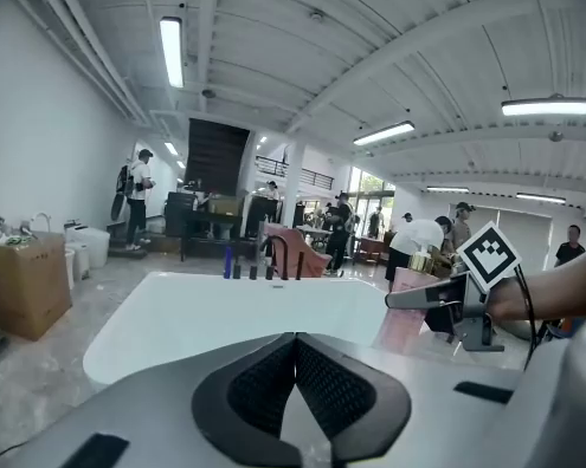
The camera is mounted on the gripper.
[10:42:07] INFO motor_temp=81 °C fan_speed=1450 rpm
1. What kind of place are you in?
You are in a large indoor space with white walls, a high ceiling and a shiny grey floor.
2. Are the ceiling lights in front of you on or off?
The ceiling lights are on.
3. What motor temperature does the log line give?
The log line gives a motor temperature of 81 °C.
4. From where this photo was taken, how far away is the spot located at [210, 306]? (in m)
0.87
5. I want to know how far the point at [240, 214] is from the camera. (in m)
3.61
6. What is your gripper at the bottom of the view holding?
Nothing that can be seen.
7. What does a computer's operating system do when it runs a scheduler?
It decides which program or task gets to use the processor and when.
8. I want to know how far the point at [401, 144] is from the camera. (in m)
3.04
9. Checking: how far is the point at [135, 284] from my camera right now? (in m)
1.59
